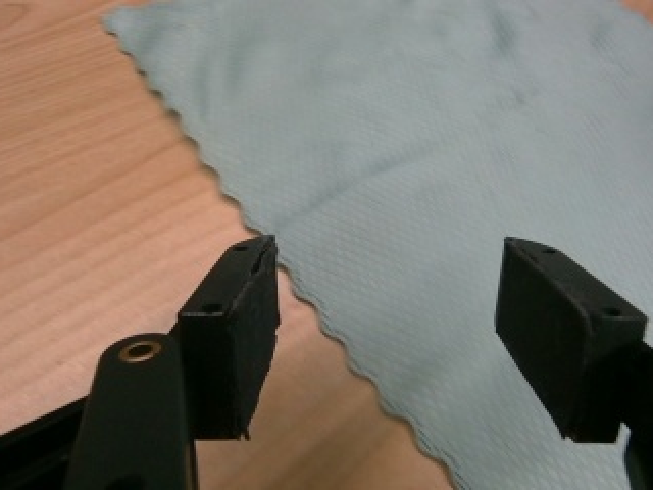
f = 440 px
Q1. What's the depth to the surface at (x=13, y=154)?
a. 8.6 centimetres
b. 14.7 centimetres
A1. b. 14.7 centimetres

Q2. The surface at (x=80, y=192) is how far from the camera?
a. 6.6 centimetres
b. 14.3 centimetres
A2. b. 14.3 centimetres

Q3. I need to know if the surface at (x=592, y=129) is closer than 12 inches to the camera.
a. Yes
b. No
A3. a. Yes

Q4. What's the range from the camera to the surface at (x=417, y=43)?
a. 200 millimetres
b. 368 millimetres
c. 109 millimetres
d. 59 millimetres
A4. a. 200 millimetres

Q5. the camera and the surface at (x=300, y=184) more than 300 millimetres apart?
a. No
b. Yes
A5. a. No

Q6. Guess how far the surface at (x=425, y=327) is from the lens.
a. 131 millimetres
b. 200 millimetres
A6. a. 131 millimetres

